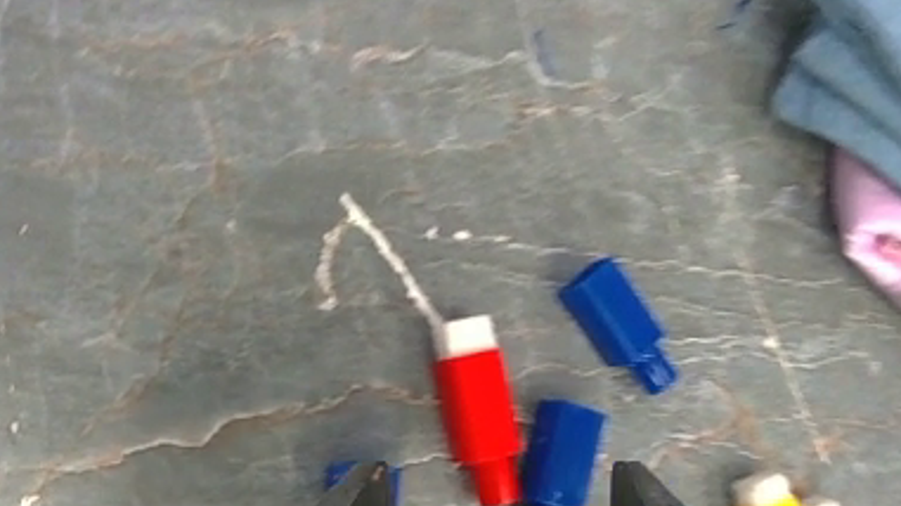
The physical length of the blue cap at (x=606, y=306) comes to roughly 3.4 centimetres.
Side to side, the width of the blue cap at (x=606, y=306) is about 1.5 centimetres.
